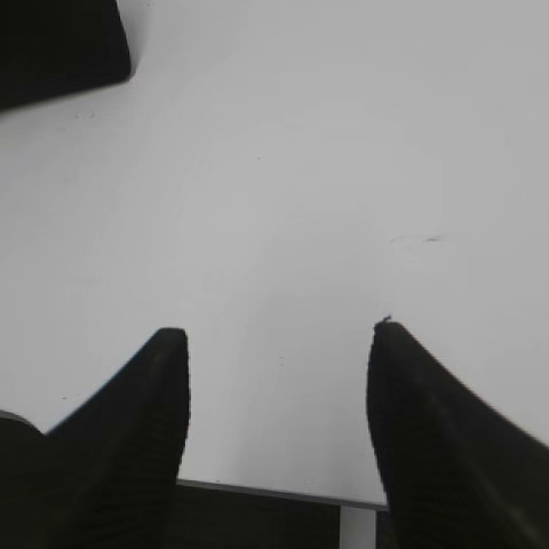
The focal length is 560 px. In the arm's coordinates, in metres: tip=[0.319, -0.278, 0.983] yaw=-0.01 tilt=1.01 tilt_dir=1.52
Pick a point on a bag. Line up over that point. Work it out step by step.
Bag: pixel (22, 50)
Where the gripper would land: (254, 522)
Offset right in the picture ≈ -0.172 m
Offset up in the picture ≈ 0.307 m
Picture right, in the arm's axes = (cos(yaw), sin(yaw)) = (cos(-0.01), sin(-0.01)) = (1.000, -0.010)
Picture up, in the arm's axes = (-sin(yaw), cos(yaw)) = (0.010, 1.000)
Move = offset right × picture right + offset up × picture up = -0.172 × (1.000, -0.010) + 0.307 × (0.010, 1.000) = (-0.169, 0.309) m
New position = tip + move = (0.319, -0.278) + (-0.169, 0.309) = (0.150, 0.031) m
Length of the move = √((-0.169)² + 0.309²) = 0.352 m
Lined up already (within 0.02 m)? 0.352 ≥ 0.02, so no
